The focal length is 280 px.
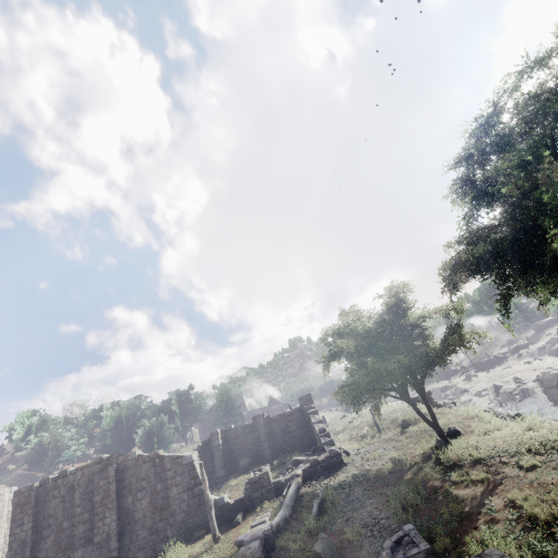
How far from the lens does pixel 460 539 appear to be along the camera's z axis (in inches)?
326

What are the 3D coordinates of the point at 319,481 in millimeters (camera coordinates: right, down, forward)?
(2404, 12022, 16547)

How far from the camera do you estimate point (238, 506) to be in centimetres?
1688

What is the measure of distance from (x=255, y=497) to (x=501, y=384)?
50.1 m

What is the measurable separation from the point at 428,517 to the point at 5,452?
377ft

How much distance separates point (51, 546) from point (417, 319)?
25.4 metres

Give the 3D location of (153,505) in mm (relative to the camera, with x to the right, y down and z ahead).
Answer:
(-7754, 13925, 17172)

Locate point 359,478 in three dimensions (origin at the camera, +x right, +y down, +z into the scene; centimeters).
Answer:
(440, 1088, 1523)

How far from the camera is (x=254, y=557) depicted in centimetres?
1033

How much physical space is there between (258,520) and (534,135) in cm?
1971

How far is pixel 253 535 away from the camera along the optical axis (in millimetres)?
11719

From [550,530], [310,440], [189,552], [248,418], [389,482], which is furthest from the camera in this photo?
[248,418]

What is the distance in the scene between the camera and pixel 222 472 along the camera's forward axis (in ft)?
79.8

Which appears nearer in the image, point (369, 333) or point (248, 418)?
point (369, 333)

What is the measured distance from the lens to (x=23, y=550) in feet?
53.3

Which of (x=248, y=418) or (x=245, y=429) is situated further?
(x=248, y=418)

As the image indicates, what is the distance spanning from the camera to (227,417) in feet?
141

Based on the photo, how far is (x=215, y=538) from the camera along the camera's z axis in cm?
1423

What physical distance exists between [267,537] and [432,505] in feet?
22.6

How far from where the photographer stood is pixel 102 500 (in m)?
17.1

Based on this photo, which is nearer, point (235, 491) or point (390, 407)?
point (235, 491)

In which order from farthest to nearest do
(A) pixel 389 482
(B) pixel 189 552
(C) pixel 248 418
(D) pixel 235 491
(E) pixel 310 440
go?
(C) pixel 248 418 → (E) pixel 310 440 → (D) pixel 235 491 → (B) pixel 189 552 → (A) pixel 389 482

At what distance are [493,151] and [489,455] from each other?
41.0 ft
